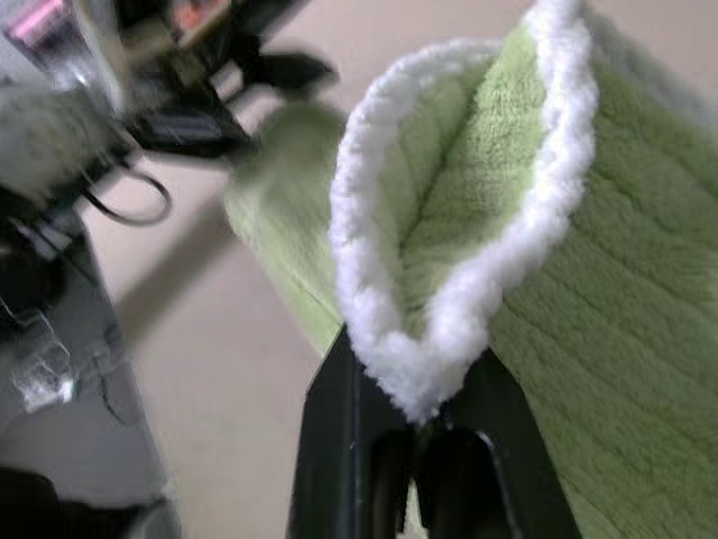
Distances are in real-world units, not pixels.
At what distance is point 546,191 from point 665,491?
0.206 feet

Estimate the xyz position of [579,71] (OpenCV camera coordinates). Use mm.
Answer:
(41, -36, 80)

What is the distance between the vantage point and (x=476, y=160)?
89 mm

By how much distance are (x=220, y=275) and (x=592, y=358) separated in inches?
10.00

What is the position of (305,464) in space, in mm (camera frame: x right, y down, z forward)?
(-6, 25, 57)

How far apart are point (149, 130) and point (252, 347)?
12.7 centimetres

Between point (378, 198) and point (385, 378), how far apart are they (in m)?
0.032

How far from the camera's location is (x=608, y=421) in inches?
3.31

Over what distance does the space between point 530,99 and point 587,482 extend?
7.4cm

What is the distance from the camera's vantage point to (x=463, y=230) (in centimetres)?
8.2

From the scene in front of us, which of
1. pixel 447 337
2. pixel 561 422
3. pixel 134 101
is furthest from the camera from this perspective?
pixel 134 101

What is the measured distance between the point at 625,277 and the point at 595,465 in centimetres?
3.7

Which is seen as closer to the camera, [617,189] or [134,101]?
[617,189]

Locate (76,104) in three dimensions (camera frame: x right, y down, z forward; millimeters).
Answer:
(-171, -101, 271)

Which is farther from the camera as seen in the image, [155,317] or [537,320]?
[155,317]

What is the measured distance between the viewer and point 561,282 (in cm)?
8.7

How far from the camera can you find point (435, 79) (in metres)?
0.093

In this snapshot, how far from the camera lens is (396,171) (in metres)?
0.085

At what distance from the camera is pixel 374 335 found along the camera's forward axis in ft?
0.204

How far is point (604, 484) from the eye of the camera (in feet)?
0.276

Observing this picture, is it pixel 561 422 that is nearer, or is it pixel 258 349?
pixel 561 422

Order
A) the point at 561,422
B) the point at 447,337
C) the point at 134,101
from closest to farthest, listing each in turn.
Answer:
1. the point at 447,337
2. the point at 561,422
3. the point at 134,101

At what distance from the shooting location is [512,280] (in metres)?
0.068
